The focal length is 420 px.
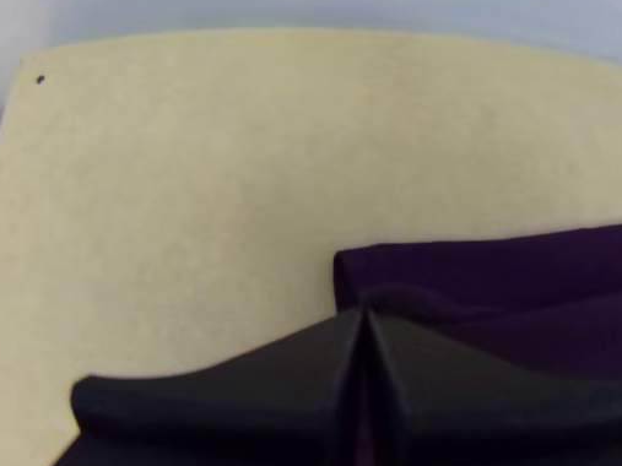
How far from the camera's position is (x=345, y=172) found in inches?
8.62

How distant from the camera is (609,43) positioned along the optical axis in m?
0.347

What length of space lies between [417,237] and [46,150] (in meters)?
0.216

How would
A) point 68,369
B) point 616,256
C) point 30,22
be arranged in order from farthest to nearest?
point 30,22 → point 616,256 → point 68,369

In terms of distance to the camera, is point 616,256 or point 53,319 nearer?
point 53,319

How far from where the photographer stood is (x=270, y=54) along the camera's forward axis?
240mm

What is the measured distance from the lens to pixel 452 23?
0.337 metres

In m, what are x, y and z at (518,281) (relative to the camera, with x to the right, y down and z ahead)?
(0.108, 0.027, 0.203)

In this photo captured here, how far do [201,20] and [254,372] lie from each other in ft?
1.088

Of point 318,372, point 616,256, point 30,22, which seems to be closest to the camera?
point 318,372

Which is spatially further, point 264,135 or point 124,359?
point 264,135

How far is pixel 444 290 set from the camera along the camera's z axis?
0.200 m

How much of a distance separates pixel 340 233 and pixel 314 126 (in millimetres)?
62

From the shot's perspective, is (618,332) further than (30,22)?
No

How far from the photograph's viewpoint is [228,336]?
18.8cm

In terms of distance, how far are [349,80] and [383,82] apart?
21 mm

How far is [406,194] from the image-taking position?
21.8cm

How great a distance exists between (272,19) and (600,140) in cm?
27.8

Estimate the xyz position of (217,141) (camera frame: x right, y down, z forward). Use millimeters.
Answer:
(-50, -48, 219)

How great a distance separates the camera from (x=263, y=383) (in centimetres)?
5.5

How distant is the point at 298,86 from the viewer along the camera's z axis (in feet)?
0.767

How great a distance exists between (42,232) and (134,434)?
0.650 ft

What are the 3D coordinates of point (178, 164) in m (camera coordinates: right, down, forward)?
(-0.070, -0.035, 0.213)
